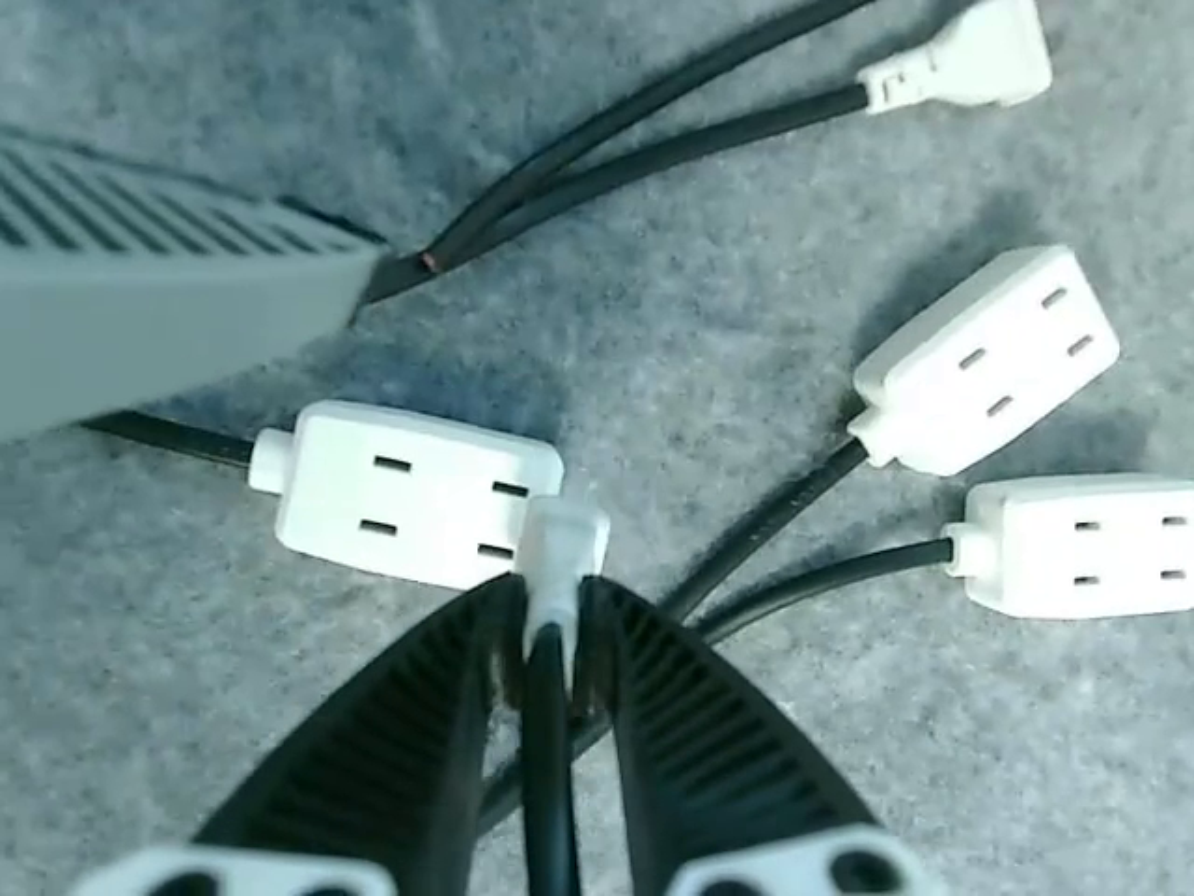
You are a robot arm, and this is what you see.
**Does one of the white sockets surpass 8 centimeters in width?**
no

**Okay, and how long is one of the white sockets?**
around 5.9 centimeters

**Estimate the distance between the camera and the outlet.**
around 16.1 centimeters

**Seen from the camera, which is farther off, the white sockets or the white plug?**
the white sockets

